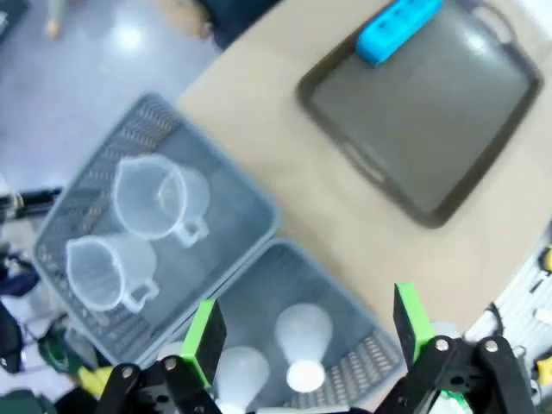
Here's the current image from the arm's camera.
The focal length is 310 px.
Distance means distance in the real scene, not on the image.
Q: distance between the spot at pixel column 427, row 389 and the spot at pixel column 310, row 247? Tell me briefly. -> Around 37.4 cm.
Give me the depth of the spot at pixel column 310, row 247. Answer in a sentence. -> The depth is 44.7 cm.
Say how much deeper the spot at pixel column 205, row 171 sits than the spot at pixel column 427, row 389. Tell me briefly. -> Just about 37.3 cm.
How far off is the spot at pixel column 517, row 64 from whoever took this picture? Tell me briefly. -> Roughly 40.2 cm from the viewpoint.
Estimate the camera's range to the spot at pixel column 366, row 341. Answer in a sentence. -> I'd estimate 43.2 cm.
How far does the camera sit from the spot at pixel column 100, row 267? Tell me briefly. -> About 43.3 cm from the camera.
